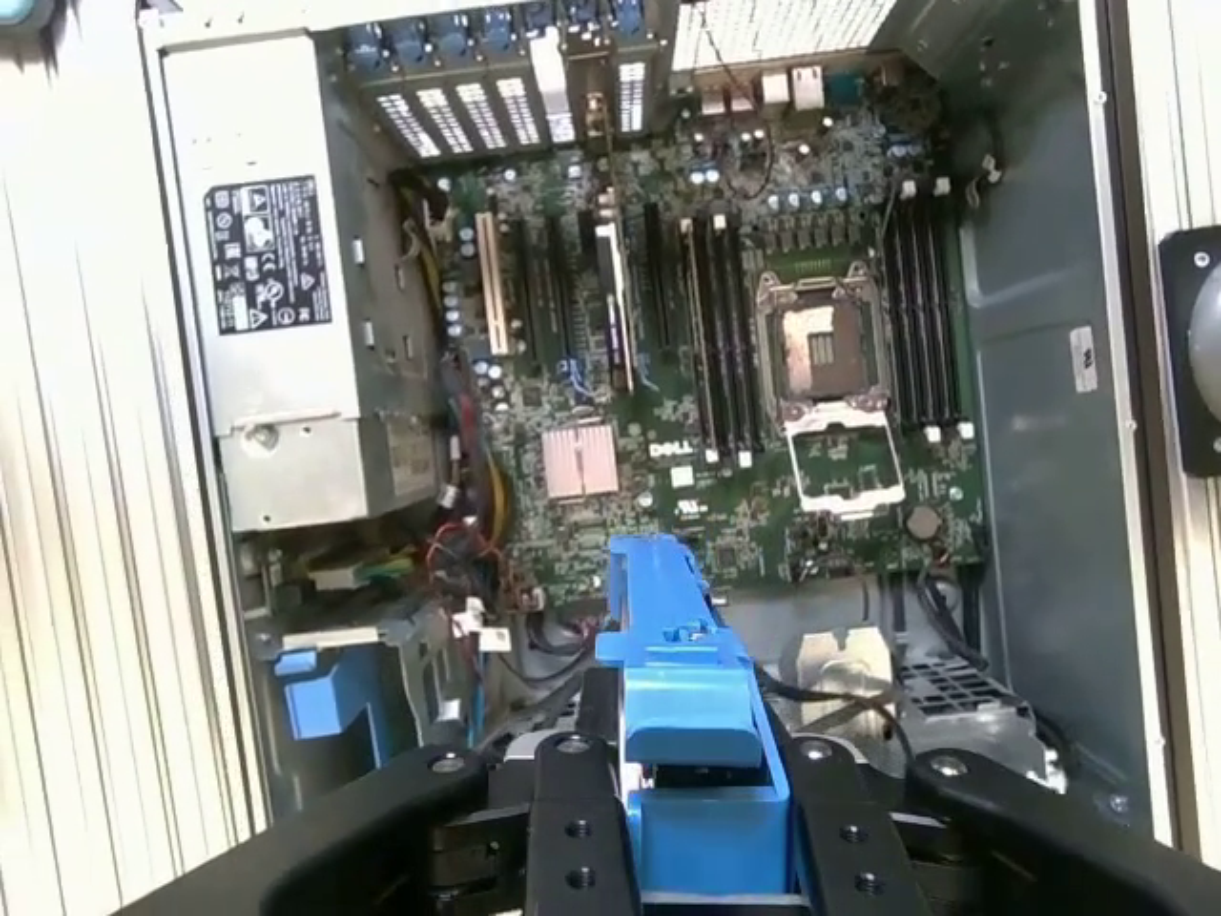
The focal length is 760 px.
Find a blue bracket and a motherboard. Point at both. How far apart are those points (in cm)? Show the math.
Blue bracket: pixel (693, 701), depth ≈ 11.2 cm
Motherboard: pixel (706, 319), depth ≈ 47.5 cm
Gap across the image ≈ 13.7 cm
Depth gap = 47.5 - 11.2 = 36.3 cm
Straight-line distance = √(gap across the image² + depth gap²) = √(13.7² + 36.3²) = 38.8 cm
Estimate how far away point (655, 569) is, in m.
0.197
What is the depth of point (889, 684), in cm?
40.2
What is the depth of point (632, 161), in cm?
47.4
